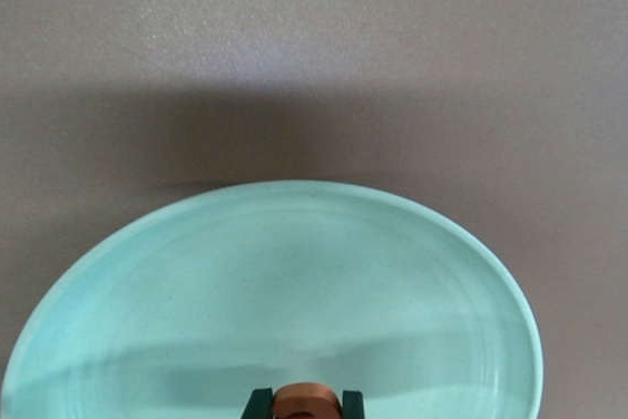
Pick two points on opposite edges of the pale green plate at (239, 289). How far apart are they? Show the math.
Real size ≈ 17.3 cm
Edges: (15, 348), (534, 324)
Size in pixels = √((534 - 15)² + (348 - 324)²) = 520 px
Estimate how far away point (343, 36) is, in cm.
13.6
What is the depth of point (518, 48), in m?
0.14
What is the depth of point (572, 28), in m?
0.14
